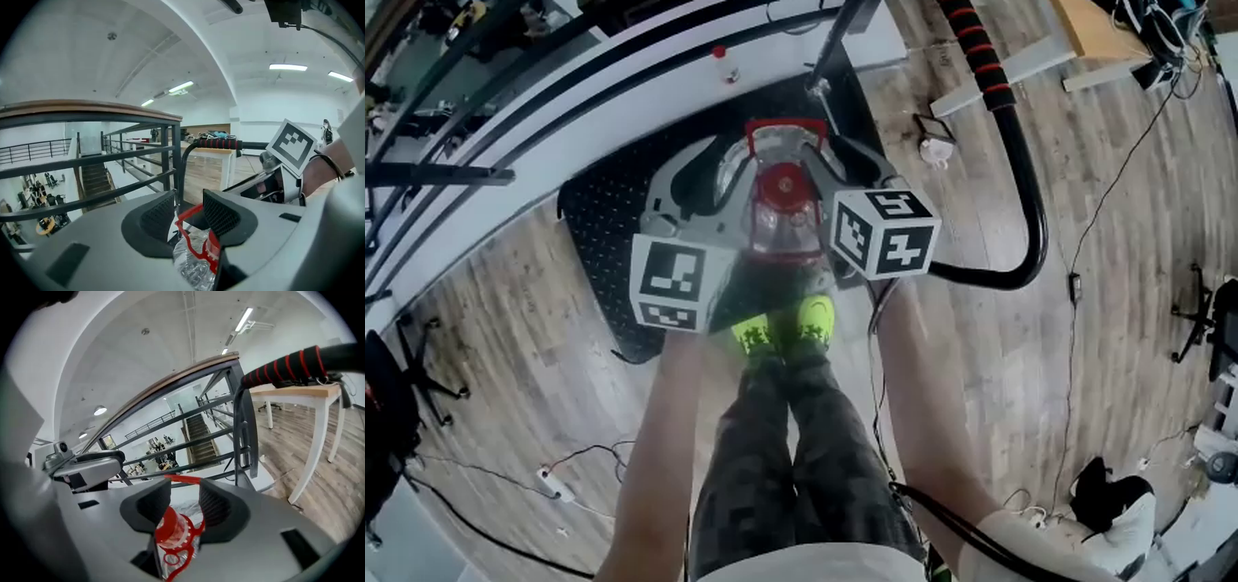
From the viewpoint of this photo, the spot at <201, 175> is six feet away.
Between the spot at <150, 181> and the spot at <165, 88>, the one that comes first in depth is the spot at <150, 181>.
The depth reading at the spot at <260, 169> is six feet.
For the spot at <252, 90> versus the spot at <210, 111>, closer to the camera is the spot at <252, 90>.
